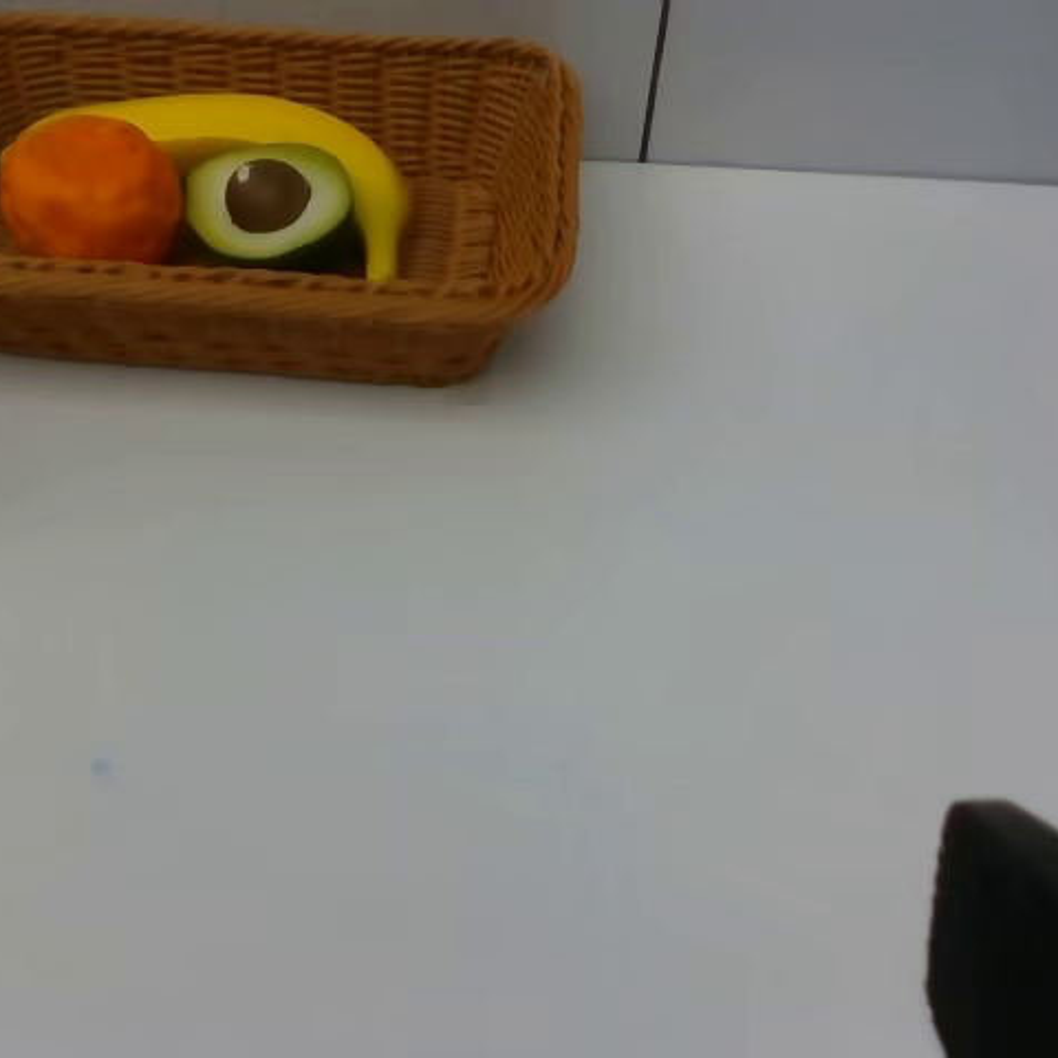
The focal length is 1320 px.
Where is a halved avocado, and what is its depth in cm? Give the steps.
Location: (270, 199)
Edge pixels: (186, 207), (351, 207)
Apparent size = 351 − 186 = 165 px
True size ≈ 7.3 cm
Depth = focal length × true size / apparent size = 1320 × 7.3 / 165 = 58.4 cm
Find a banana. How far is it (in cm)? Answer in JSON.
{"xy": [278, 122], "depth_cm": 60.4}
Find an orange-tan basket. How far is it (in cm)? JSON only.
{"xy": [199, 340], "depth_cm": 53.8}
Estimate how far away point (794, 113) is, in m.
0.66
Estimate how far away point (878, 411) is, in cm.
55.4
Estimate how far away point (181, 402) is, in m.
0.56
